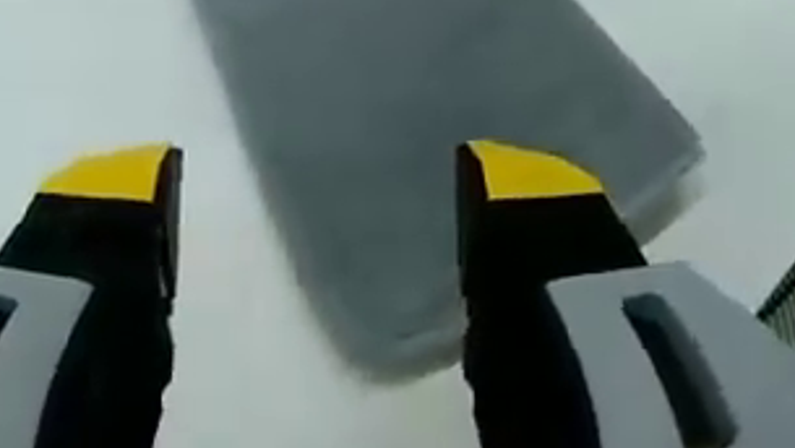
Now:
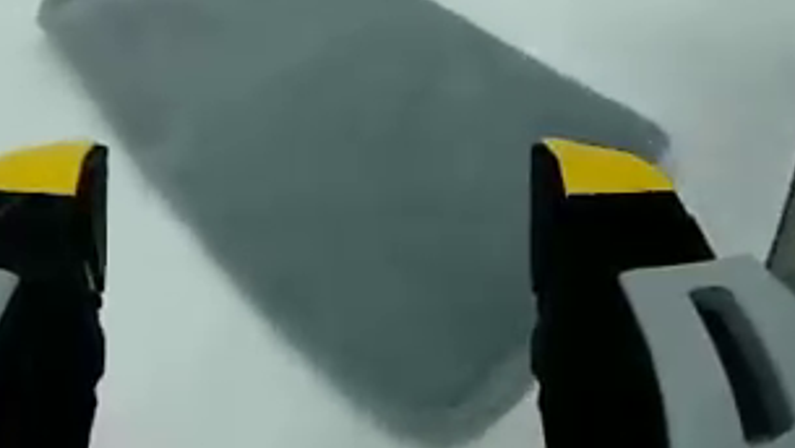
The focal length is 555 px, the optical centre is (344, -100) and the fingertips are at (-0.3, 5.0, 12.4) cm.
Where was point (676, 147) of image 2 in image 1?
[709, 160]
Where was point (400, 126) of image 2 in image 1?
[456, 46]
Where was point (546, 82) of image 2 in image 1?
[606, 52]
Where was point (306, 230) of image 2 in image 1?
[335, 114]
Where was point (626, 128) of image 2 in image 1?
[665, 124]
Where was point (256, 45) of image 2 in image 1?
out of view
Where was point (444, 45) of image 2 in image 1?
out of view
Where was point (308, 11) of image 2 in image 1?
out of view
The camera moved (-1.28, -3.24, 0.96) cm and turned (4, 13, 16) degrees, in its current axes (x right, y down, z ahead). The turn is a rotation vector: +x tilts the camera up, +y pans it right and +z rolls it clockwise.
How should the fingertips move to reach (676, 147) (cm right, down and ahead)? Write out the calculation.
Match in image 1: (709, 160)
Lens distortion: too large to triangulate
Estimated depth ≈ 24.5 cm
Right of the camera ≈ 18.5 cm
Down from the camera ≈ 13.7 cm
Offset = (right, down, depth) - fingertips = (18.5, 13.7, 24.5) - (-0.3, 5.0, 12.4) = (18.8, 8.7, 12.1) cm
Between the fingers? no
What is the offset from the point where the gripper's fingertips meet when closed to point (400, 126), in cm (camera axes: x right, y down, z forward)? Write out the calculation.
Match in image 1: (456, 46)
Lens distortion: too large to triangulate
Estimated depth ≈ 28.2 cm
Right of the camera ≈ 3.0 cm
Down from the camera ≈ 12.2 cm
Offset = (right, down, depth) - fingertips = (3.0, 12.2, 28.2) - (-0.3, 5.0, 12.4) = (3.3, 7.2, 15.8) cm
Between the fingers? no
